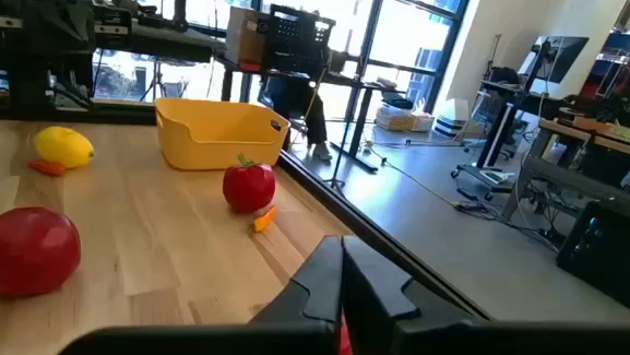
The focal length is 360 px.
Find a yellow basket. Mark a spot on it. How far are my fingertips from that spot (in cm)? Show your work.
Where the fingertips would meet: pixel (346, 250), depth ≈ 10.9 cm
Yellow basket: pixel (210, 130), depth ≈ 64.7 cm
Forward = object depth - fingertip depth = 64.7 - 10.9 = 53.8 cm
Right of the fingertips ≈ -19.8 cm
Down from the fingertips ≈ -12.8 cm
Total distance = √(forward² + right² + down²) = √(53.8² + (-19.8)² + (-12.8)²) = 58.7 cm
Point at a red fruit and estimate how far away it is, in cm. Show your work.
Location: (25, 245)
Edges: (24, 208), (24, 295)
Size in pixels = 295 - 208 = 87 px
Physical size ≈ 6.5 cm
Depth = focal length × physical size / size in pixels = 360 × 6.5 / 87 = 26.9 cm
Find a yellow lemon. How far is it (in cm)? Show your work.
Location: (61, 145)
Edges: (58, 162), (69, 129)
Size in pixels = √((69 - 58)² + (162 - 129)²) = 35 px
Physical size ≈ 4.6 cm
Depth = focal length × physical size / size in pixels = 360 × 4.6 / 35 = 47.3 cm
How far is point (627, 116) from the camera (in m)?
2.27
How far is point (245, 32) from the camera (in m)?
2.22
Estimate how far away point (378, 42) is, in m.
4.50
